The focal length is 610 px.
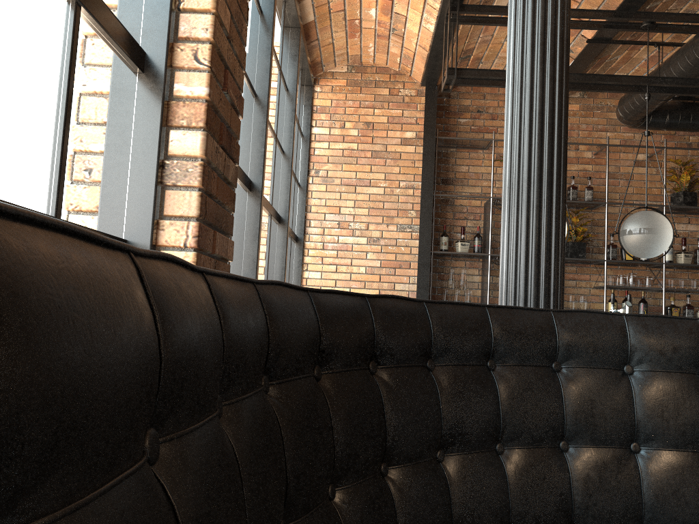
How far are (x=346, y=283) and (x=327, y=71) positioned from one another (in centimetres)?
215

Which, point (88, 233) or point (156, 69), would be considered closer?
point (88, 233)

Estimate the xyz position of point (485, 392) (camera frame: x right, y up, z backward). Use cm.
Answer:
(28, -27, -126)

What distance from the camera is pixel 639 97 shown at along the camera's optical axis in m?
5.22

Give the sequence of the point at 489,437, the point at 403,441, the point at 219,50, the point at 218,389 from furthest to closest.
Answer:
1. the point at 219,50
2. the point at 489,437
3. the point at 403,441
4. the point at 218,389

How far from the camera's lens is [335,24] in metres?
5.20

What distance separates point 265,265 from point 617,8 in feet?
10.3

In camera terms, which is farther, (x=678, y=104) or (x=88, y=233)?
(x=678, y=104)

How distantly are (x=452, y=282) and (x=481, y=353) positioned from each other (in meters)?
4.78

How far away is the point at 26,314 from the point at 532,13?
203 centimetres

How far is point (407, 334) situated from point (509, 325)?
314 mm

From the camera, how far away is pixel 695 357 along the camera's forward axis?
1.41m

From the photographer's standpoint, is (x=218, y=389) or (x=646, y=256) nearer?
(x=218, y=389)

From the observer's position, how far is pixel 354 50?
19.0 ft

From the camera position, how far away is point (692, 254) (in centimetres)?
599

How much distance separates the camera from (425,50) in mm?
5334

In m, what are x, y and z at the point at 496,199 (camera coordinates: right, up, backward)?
(1.48, 0.63, -6.11)

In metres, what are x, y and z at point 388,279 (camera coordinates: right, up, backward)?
(0.38, -0.17, -5.89)

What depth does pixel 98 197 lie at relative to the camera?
156cm

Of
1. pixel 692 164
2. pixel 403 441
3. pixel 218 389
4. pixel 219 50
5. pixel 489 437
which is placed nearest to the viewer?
pixel 218 389

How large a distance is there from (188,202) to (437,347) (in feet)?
2.99

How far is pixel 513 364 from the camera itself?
133cm

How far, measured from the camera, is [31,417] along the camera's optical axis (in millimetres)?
237
